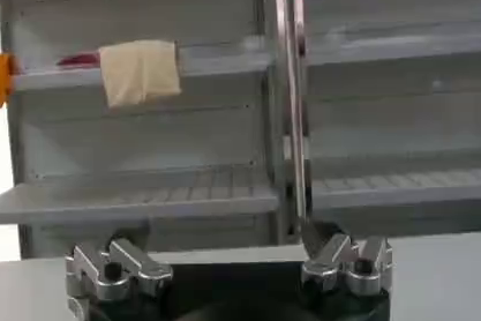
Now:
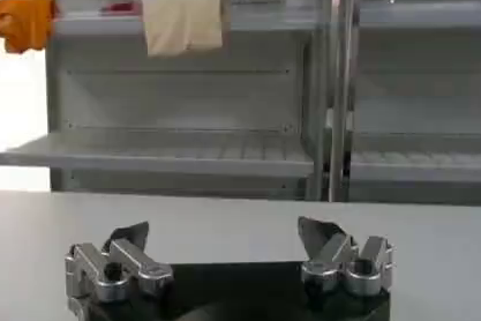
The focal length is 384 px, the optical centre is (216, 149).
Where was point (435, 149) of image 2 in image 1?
[392, 170]
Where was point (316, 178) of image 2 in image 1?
[283, 211]
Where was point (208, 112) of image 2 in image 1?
[174, 152]
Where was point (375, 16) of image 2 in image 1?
[322, 55]
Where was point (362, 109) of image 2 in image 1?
[319, 136]
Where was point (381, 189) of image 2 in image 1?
[348, 212]
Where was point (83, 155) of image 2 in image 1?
[51, 209]
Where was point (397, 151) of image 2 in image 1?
[357, 176]
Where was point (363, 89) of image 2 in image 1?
[321, 118]
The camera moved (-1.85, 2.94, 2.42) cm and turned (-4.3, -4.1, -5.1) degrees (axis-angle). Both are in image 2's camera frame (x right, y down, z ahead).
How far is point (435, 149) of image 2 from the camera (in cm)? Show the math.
In image 1: (392, 170)
Lens distortion: small
Without the rotation = (392, 170) rotated by (4.3, 4.1, 5.1) degrees = (424, 159)
Parallax in x = 424 - 435 = -11 px
Pixels from centre = 424 - 216 = 208 px
Depth = (focal length × move right - pixels from centre × move ahead) / parallax = (384 × (-1.85) - 208 × 2.42) / (-11) = (-710.4 - 503.36) / (-11) = -1213.76 / (-11) = 110.3 cm
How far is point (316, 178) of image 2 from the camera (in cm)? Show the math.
In image 1: (283, 211)
Lens distortion: small
Without the rotation = (283, 211) rotated by (4.3, 4.1, 5.1) degrees = (306, 189)
Parallax in y = 189 - 178 = 11 px
Pixels from centre = 189 - 149 = 40 px
Depth = (focal length × move down - pixels from centre × move ahead) / parallax = (384 × 2.94 - 40 × 2.42) / 11 = (1128.96 - 96.8) / 11 = 1032.16 / 11 = 93.8 cm
